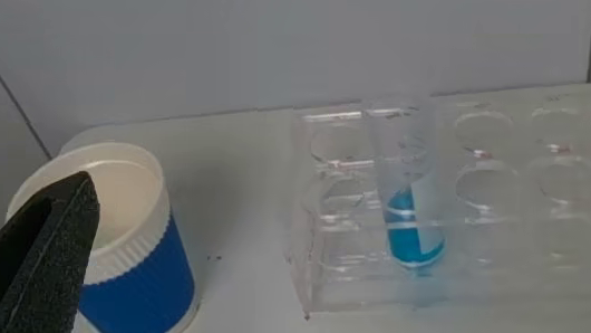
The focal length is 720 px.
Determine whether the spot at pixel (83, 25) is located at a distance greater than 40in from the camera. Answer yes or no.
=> no
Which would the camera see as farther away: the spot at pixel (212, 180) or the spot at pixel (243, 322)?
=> spot at pixel (212, 180)
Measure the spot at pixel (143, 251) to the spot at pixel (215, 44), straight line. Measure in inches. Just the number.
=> 7
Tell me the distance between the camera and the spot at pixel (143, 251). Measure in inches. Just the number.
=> 13
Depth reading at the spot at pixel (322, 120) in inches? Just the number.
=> 15
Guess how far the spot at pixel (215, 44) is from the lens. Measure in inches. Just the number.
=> 19
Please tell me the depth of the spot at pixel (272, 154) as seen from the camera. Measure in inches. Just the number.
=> 20
